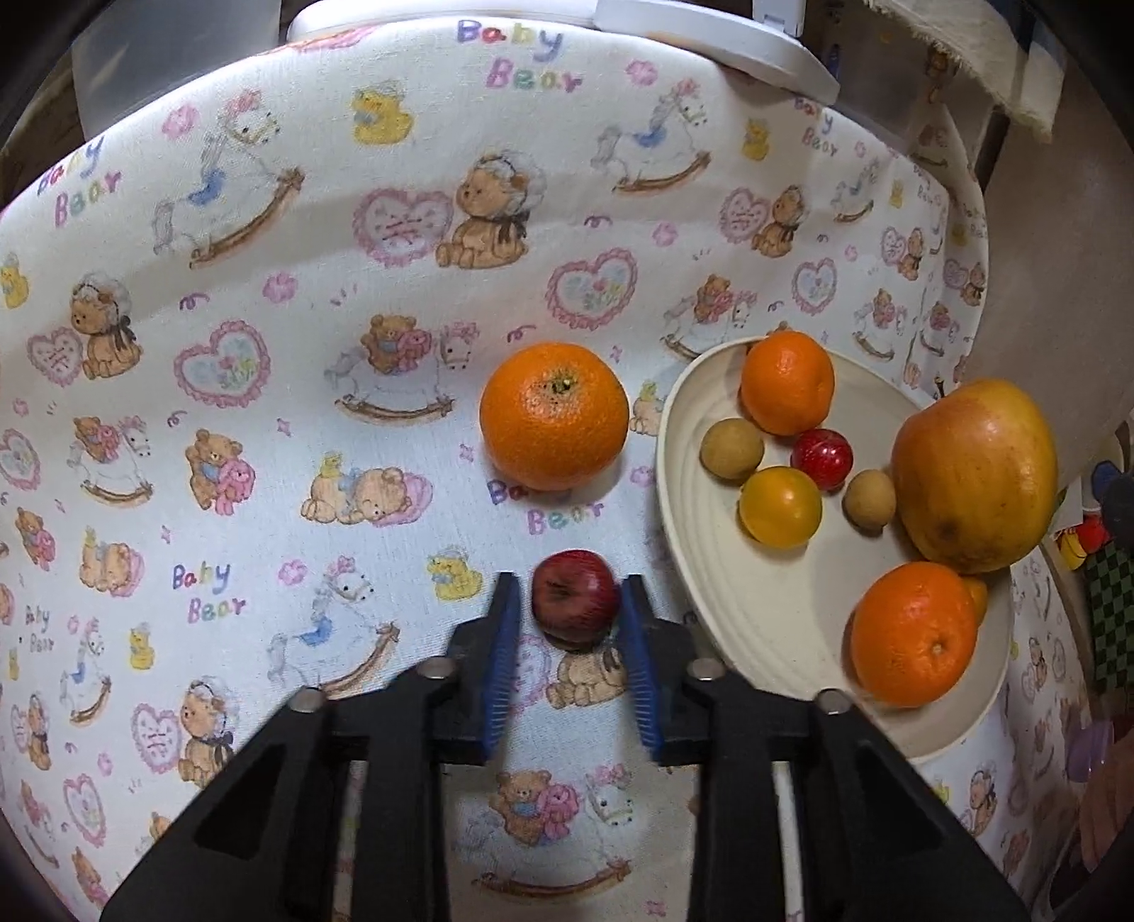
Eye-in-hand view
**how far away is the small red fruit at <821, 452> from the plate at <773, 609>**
6.6cm

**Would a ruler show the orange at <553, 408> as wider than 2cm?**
yep

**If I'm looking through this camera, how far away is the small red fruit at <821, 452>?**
15.2cm

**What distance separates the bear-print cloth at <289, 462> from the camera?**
13.8cm

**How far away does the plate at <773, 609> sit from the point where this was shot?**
13.2cm

